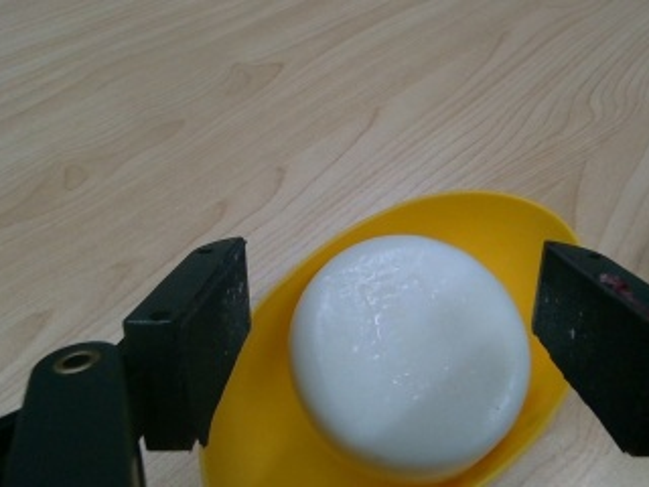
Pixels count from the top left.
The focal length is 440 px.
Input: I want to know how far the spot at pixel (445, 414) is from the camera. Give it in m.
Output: 0.102m.
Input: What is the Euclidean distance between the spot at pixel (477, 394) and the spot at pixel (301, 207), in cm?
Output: Approximately 12.5cm.
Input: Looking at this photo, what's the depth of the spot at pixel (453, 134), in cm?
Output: Approximately 23.0cm.
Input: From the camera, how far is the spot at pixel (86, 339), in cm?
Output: The depth is 17.6cm.
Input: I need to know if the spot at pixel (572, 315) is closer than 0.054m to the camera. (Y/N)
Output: N
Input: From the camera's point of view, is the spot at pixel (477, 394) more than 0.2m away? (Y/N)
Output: N
